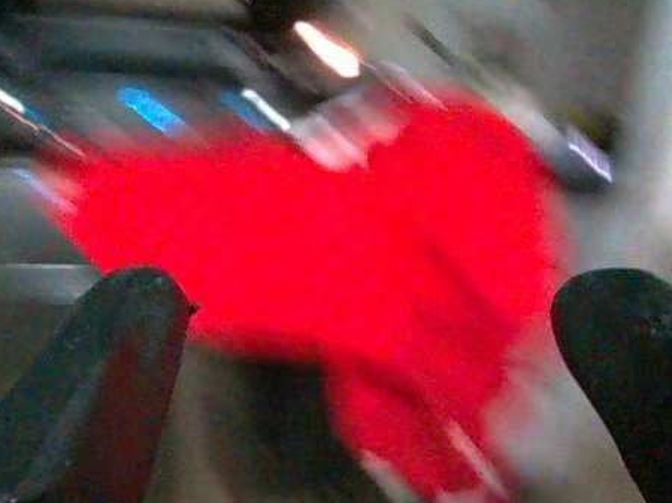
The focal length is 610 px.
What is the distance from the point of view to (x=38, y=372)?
6.8 centimetres

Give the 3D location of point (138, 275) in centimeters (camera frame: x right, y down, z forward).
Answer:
(-3.1, 0.4, 9.4)

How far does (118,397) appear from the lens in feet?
0.232

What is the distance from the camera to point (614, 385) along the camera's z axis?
0.088m

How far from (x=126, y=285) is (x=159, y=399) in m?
0.018

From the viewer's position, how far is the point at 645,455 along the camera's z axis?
0.082m

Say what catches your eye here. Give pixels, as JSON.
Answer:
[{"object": "red shirt", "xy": [329, 252]}]

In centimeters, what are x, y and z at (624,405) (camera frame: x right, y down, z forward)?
(4.1, 2.2, 8.6)

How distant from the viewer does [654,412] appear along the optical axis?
0.257ft

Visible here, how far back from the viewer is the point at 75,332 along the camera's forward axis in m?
0.075

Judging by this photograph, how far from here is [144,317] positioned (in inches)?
3.25

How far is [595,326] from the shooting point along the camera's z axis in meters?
0.092

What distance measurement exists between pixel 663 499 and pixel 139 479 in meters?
0.069

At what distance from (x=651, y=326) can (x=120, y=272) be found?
0.253ft
